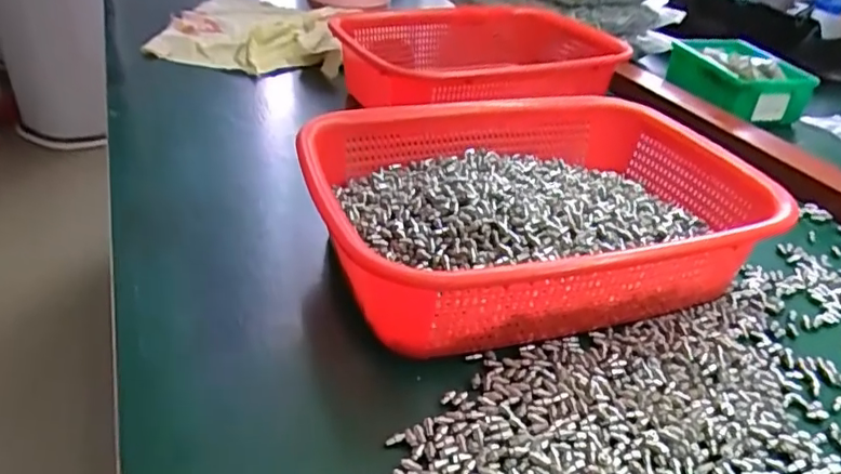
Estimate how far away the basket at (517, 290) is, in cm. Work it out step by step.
Opposite edges: (328, 237), (797, 205)
Physical size ~ 31.4 cm
Size in the image = sqrt((797 - 328)**2 + (237 - 205)**2) = 470 px
Focal length ~ 620 px
Distance from the camera = focal length * physical size / size in the image = 620 * 31.4 / 470 = 41.4 cm
